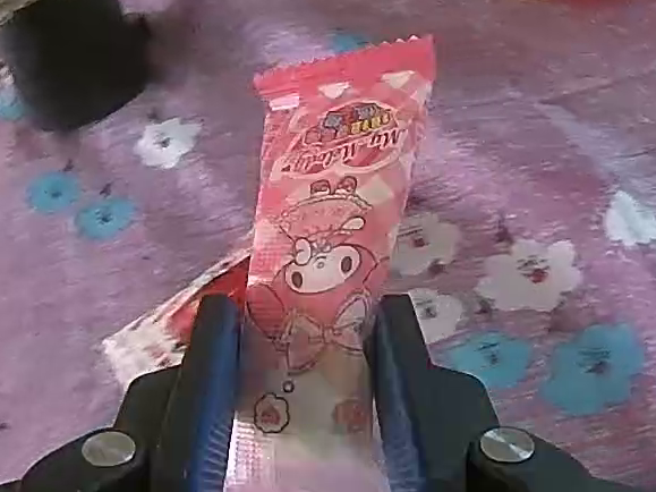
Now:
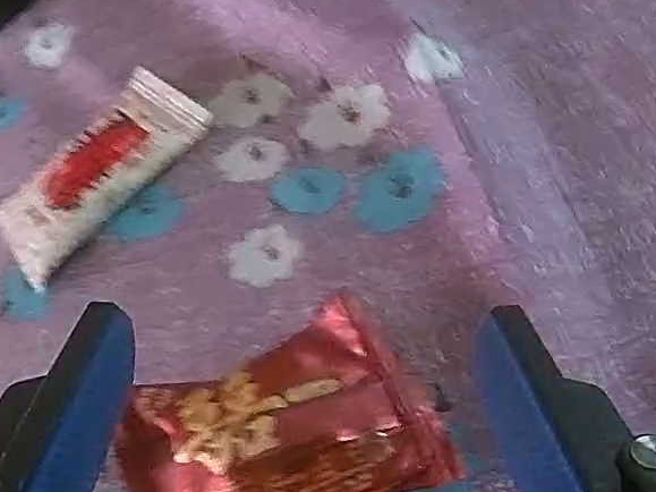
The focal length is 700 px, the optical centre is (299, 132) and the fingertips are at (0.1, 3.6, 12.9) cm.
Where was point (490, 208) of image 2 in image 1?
out of view
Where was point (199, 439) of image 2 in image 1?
out of view
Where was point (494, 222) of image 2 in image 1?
out of view
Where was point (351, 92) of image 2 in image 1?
[535, 246]
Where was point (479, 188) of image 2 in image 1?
out of view
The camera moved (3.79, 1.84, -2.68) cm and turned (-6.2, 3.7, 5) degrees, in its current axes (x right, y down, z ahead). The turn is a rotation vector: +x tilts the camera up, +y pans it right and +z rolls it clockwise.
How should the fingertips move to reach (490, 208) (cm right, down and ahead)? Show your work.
Match in image 1: out of view, so can't triangulate
Depth ~ 16.7 cm
Right of the camera ~ 4.7 cm
Down from the camera ~ 1.9 cm
Offset = (right, down, depth) - fingertips = (4.7, 1.9, 16.7) - (0.1, 3.6, 12.9) = (4.6, -1.7, 3.8) cm
Between the fingers? no
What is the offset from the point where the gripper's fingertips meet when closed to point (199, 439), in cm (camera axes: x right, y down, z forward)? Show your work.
Match in image 1: out of view, so can't triangulate
Depth ~ 14.1 cm
Right of the camera ~ -2.2 cm
Down from the camera ~ 6.7 cm
Offset = (right, down, depth) - fingertips = (-2.2, 6.7, 14.1) - (0.1, 3.6, 12.9) = (-2.3, 3.1, 1.2) cm
Between the fingers? no
